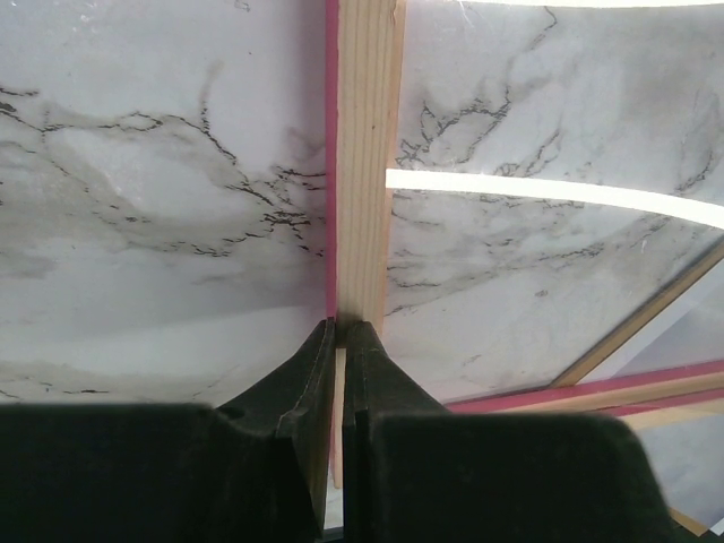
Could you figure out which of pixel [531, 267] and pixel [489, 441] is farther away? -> Pixel [531, 267].
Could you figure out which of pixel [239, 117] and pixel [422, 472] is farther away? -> Pixel [239, 117].
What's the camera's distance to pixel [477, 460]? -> Roughly 31 mm.
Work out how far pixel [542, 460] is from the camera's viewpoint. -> Roughly 31 mm.
